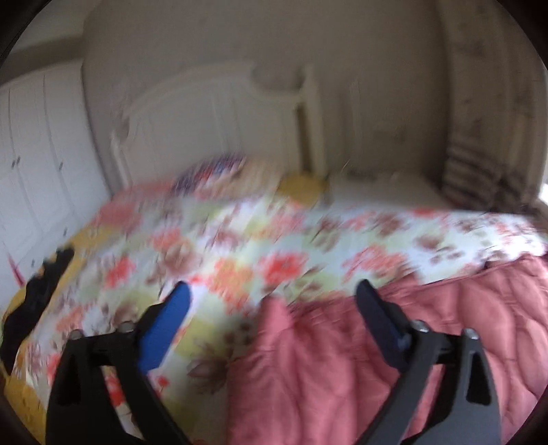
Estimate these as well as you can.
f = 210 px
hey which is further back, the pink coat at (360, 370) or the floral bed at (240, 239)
the floral bed
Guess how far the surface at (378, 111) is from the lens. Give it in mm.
817 millimetres
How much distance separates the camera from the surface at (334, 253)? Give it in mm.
320 millimetres
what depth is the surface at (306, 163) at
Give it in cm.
103 centimetres
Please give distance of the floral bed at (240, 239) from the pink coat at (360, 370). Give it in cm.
27 centimetres
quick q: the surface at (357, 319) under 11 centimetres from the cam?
no
